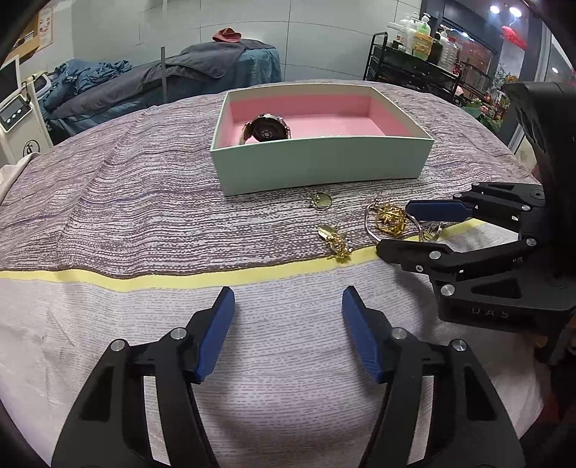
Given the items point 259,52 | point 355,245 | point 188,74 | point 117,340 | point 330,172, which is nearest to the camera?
point 117,340

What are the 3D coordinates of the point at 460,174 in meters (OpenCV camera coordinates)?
(0.215, -0.073, 0.206)

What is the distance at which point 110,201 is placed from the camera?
0.558 feet

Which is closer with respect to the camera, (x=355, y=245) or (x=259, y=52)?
(x=355, y=245)

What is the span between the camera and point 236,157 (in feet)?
0.51

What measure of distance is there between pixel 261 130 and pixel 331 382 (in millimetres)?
222

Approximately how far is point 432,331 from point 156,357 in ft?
0.48

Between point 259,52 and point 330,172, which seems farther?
point 259,52

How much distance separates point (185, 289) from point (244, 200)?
89 millimetres

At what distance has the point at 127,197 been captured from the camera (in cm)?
17.6

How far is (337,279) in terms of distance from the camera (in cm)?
13.7

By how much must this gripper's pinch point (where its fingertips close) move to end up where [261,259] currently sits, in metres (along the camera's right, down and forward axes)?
(-0.017, -0.017, 0.017)

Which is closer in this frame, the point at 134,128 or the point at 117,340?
the point at 117,340

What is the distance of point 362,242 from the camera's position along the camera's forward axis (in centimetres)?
15.4

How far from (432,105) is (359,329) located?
491 mm

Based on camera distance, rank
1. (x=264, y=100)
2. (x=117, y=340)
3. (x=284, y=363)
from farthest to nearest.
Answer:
(x=264, y=100), (x=284, y=363), (x=117, y=340)

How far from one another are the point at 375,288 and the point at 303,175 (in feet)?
0.34

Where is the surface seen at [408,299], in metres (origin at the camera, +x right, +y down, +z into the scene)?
(0.078, 0.043, 0.123)

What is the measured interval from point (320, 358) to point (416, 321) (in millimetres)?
63

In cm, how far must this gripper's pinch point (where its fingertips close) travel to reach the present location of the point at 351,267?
4.6

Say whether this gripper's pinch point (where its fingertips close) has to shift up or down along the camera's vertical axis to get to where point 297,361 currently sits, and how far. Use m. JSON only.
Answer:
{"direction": "down", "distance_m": 0.034}

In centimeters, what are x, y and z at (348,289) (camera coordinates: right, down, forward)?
(3.3, 3.1, 11.4)

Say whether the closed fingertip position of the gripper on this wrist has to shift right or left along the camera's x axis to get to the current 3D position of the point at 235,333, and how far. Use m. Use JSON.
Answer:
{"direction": "left", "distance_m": 0.029}

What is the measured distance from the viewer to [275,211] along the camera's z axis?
0.17 metres

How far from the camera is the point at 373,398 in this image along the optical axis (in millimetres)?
84

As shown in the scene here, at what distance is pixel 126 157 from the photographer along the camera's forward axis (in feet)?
0.72

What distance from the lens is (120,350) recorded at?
5.7 cm
